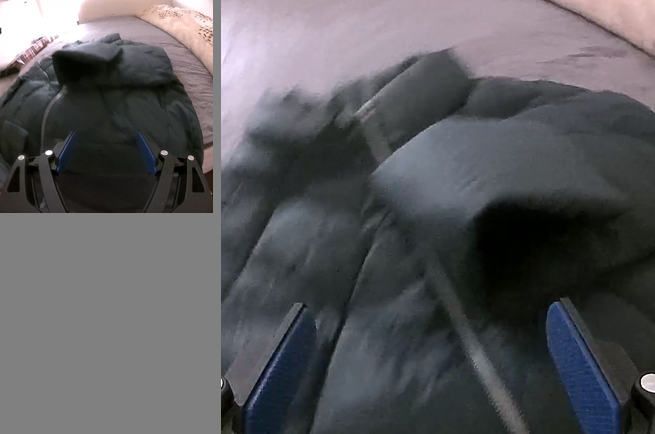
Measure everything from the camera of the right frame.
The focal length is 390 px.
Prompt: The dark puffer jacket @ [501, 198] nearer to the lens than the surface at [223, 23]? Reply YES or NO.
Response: YES

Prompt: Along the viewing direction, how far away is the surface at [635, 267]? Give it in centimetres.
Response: around 24.1 centimetres

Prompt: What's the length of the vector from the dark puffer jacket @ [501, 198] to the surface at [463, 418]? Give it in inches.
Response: around 4.8 inches

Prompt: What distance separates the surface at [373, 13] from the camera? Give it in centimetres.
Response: around 67.6 centimetres

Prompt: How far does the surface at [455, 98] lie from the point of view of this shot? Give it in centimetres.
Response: around 37.6 centimetres

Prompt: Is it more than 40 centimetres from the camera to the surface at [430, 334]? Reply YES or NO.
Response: NO

